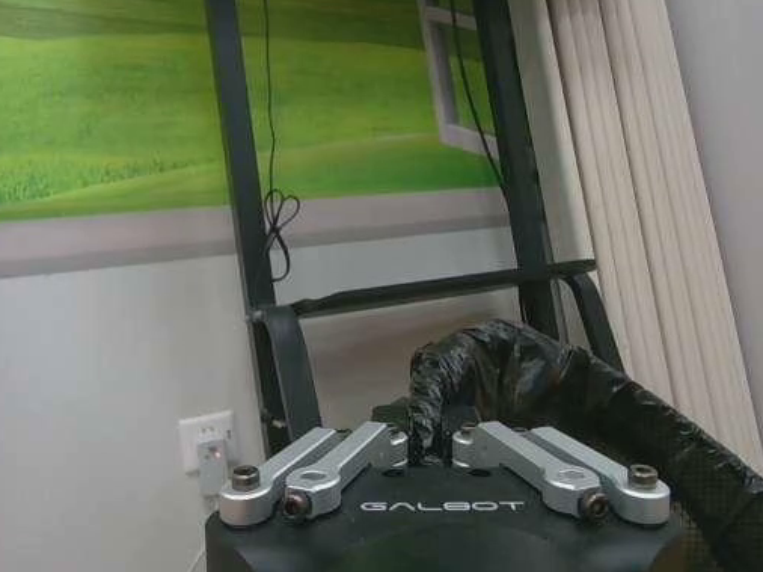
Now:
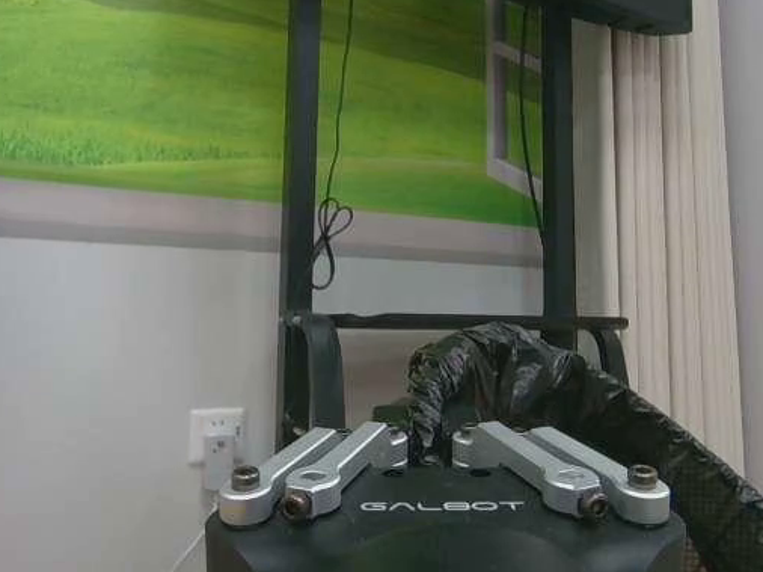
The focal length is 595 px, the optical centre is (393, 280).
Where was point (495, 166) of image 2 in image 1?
[448, 132]
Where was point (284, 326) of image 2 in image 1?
[250, 323]
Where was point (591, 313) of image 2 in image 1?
[564, 258]
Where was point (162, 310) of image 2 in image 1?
[133, 327]
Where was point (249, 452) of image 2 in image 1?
[241, 452]
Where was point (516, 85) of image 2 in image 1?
[454, 47]
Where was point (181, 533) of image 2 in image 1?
[189, 541]
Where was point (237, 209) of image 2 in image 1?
[191, 217]
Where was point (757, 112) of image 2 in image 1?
[706, 31]
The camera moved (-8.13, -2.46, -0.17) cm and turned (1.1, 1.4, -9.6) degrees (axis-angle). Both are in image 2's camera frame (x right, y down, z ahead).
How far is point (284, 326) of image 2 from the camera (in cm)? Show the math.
In image 1: (250, 323)
Lens distortion: small
Corrected for the turn = (250, 323) rotated by (-1.1, -1.4, 9.6) degrees = (228, 309)
Disparity in x = 228 - 284 = -56 px
Pixels from centre = 228 - 393 = -165 px
Depth = (focal length · move right - pixels from centre · move ahead) / disparity = (595 · (-8.13) - (-165) · (-0.17)) / (-56) = (-4837.35 - 28.05) / (-56) = -4865.4 / (-56) = 86.9 cm
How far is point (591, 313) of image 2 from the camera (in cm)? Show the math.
In image 1: (564, 258)
Lens distortion: small
Corrected for the turn = (564, 258) rotated by (-1.1, -1.4, 9.6) degrees = (549, 297)
Disparity in x = 549 - 591 = -42 px
Pixels from centre = 549 - 393 = 156 px
Depth = (focal length · move right - pixels from centre · move ahead) / disparity = (595 · (-8.13) - 156 · (-0.17)) / (-42) = (-4837.35 - (-26.52)) / (-42) = -4810.83 / (-42) = 114.5 cm
